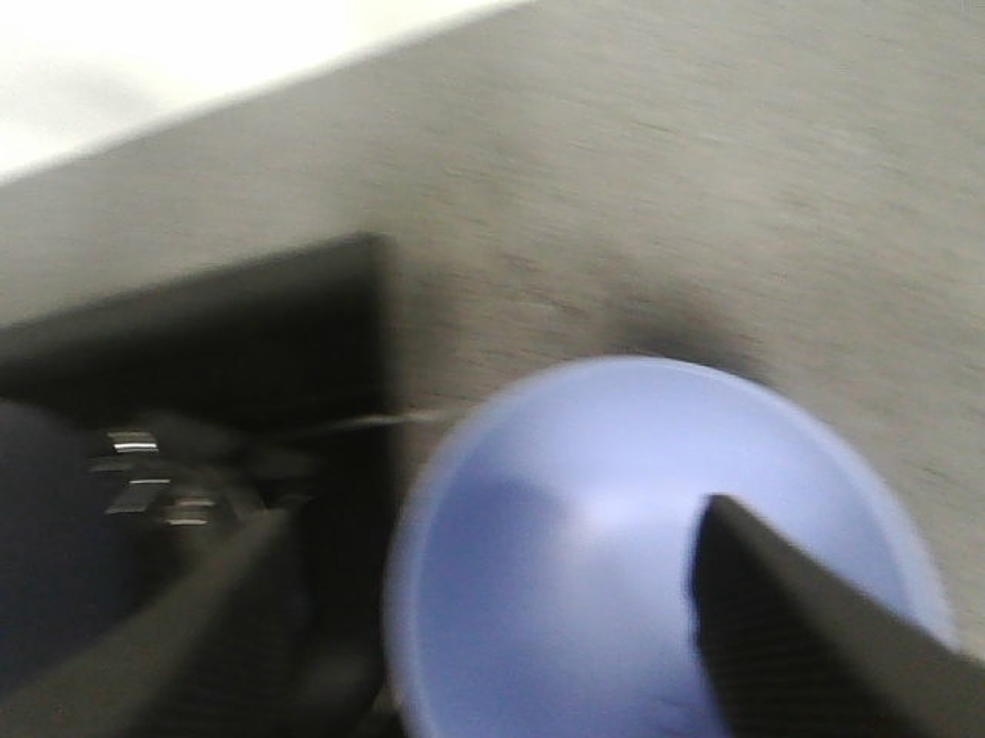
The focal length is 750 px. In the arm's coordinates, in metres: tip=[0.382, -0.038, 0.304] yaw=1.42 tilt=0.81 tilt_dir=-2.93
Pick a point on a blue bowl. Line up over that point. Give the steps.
Blue bowl: pixel (542, 611)
Where the gripper would land: (675, 609)
Gap right in the image ≈ -0.047 m
Gap up in the image ≈ 0.001 m
Image right, in the arm's axes = (cos(yaw), sin(yaw)) = (cos(1.42), sin(1.42)) = (0.150, 0.989)
Image up, in the arm's axes = (-sin(yaw), cos(yaw)) = (-0.989, 0.150)
Move = gap right × image right + gap up × image up = -0.047 × (0.150, 0.989) + 0.001 × (-0.989, 0.150) = (-0.008, -0.046) m
New position = tip + move = (0.382, -0.038) + (-0.008, -0.046) = (0.374, -0.084) m
Distance to move = √((-0.008)² + (-0.046)²) = 0.047 m
Lined up already (within 0.02 m)? 0.047 ≥ 0.02, so no
